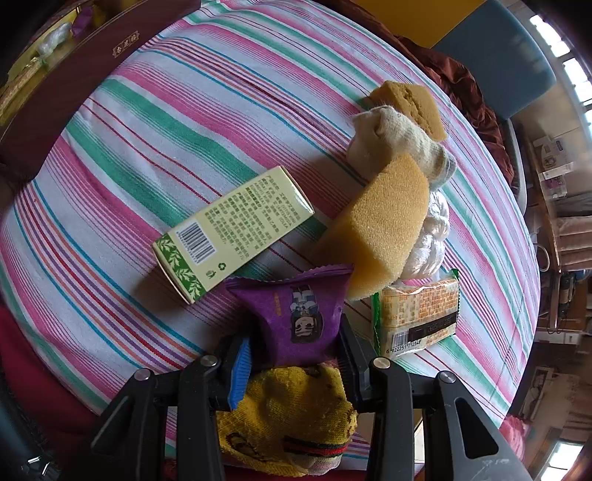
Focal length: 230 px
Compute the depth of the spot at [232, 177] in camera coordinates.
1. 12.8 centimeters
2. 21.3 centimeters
1.
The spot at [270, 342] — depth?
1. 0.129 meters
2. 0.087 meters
2.
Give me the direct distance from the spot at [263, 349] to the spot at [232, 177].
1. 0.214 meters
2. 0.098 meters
2.
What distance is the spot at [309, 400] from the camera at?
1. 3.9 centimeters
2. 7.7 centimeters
2.
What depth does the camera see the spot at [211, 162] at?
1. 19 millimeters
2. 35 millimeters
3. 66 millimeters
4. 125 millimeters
4.
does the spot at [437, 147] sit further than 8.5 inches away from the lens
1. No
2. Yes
1.
